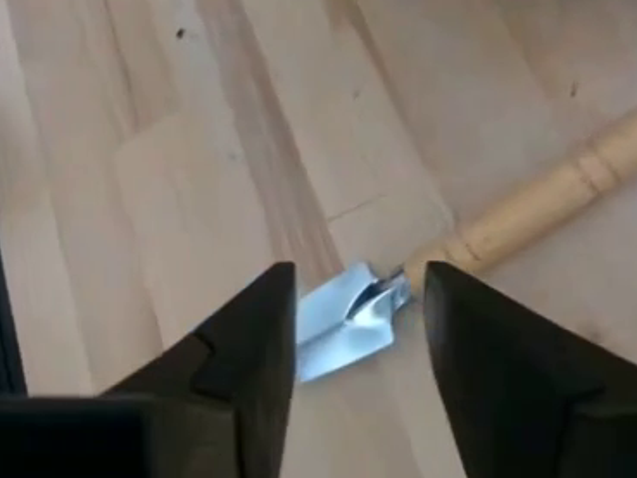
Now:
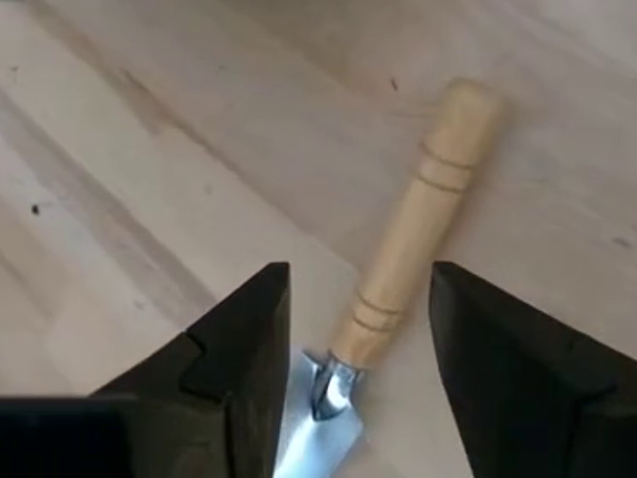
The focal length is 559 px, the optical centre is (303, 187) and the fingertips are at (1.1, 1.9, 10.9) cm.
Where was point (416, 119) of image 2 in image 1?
[577, 126]
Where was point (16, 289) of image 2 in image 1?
[120, 90]
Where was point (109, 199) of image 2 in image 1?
[256, 57]
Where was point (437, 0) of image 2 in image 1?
out of view
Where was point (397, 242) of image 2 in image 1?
[525, 206]
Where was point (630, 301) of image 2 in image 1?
out of view
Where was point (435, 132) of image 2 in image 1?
[608, 137]
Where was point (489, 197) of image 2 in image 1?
[605, 215]
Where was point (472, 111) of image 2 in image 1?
out of view
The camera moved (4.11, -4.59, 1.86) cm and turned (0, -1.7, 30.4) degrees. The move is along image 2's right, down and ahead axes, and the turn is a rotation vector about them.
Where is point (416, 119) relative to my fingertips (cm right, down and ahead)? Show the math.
Same point in image 1: (577, 126)
Lens distortion: small
Without the rotation = (577, 126) rotated by (0, 1.7, -30.4) degrees = (527, -11)
Parallax in y = -11 − 119 = -130 px
Pixels from centre = -11 − 187 = -198 px
Depth = (focal length × move down − pixels from centre × move ahead) ÷ parallax = (559 × (-4.59) − (-198) × 1.86) ÷ (-130) = (-2565.81 − (-368.28)) ÷ (-130) = -2197.53 ÷ (-130) = 16.9 cm
Right of the camera = (x − centre x) × depth ÷ focal length = (416 − 303) × 16.9 ÷ 559 = 3.4 cm
Down from the camera = (y − centre y) × depth ÷ focal length = (119 − 187) × 16.9 ÷ 559 = -2.1 cm
From the fingertips = (right, down, depth) − fingertips = (3.4, -2.1, 16.9) − (1.1, 1.9, 10.9) = (2.3, -4.0, 6.0) cm
Between the fingers? no
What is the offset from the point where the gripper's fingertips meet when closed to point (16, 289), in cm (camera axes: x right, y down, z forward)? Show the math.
Same point in image 1: (120, 90)
Lens distortion: small
Without the rotation = (120, 90) rotated by (0, 1.7, -30.4) degrees = (114, 192)
Parallax in x = 114 − 16 = 98 px
Pixels from centre = 114 − 303 = -189 px
Depth = (focal length × move right − pixels from centre × move ahead) ÷ parallax = (559 × 4.11 − (-189) × 1.86) ÷ 98 = (2297.49 − (-351.54)) ÷ 98 = 2649.03 ÷ 98 = 27.0 cm
Right of the camera = (x − centre x) × depth ÷ focal length = (16 − 303) × 27.0 ÷ 559 = -13.9 cm
Down from the camera = (y − centre y) × depth ÷ focal length = (289 − 187) × 27.0 ÷ 559 = 4.9 cm
From the fingertips = (right, down, depth) − fingertips = (-13.9, 4.9, 27.0) − (1.1, 1.9, 10.9) = (-15.0, 3.0, 16.1) cm
Between the fingers? no
